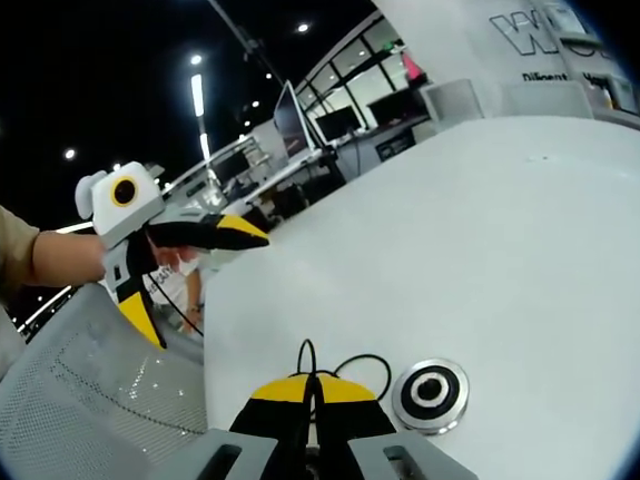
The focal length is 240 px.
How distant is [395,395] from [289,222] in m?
0.49

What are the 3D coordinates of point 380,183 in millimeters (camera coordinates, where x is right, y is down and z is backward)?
(132, -126, -499)

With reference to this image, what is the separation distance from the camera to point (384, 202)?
1.276 ft

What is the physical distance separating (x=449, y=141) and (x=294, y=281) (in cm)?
60.8

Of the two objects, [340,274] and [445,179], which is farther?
[445,179]

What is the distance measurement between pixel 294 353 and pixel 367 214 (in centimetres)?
25.6

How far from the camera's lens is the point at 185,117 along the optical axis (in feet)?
8.75

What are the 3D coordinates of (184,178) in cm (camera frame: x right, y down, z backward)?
(-249.1, -118.1, -374.8)

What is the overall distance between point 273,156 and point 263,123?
859 millimetres

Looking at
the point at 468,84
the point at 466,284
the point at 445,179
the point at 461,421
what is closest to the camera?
the point at 461,421

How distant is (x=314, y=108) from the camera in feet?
11.73

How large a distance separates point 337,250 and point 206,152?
177.77 inches

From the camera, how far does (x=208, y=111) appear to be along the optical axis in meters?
2.92

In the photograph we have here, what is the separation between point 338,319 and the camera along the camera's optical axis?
0.20 m

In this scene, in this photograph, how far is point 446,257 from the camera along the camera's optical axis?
199 millimetres

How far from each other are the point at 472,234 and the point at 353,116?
234.0cm

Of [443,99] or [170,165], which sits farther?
[170,165]

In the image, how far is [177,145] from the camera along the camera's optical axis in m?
3.21

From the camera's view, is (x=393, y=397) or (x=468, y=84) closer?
(x=393, y=397)

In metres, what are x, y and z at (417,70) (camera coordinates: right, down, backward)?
(0.820, -1.434, -1.473)

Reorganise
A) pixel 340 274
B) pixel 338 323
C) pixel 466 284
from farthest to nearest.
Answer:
pixel 340 274, pixel 338 323, pixel 466 284

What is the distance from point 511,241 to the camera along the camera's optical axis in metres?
0.17

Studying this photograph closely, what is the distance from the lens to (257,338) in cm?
22.8
